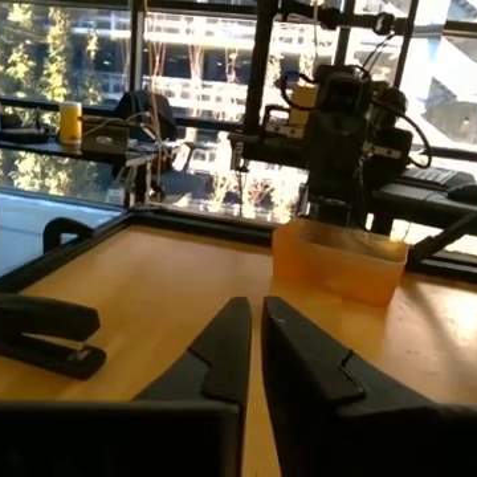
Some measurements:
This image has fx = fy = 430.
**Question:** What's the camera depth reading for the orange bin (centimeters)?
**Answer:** 59.1 centimetres

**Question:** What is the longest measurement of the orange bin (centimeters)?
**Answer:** 17.7 centimetres

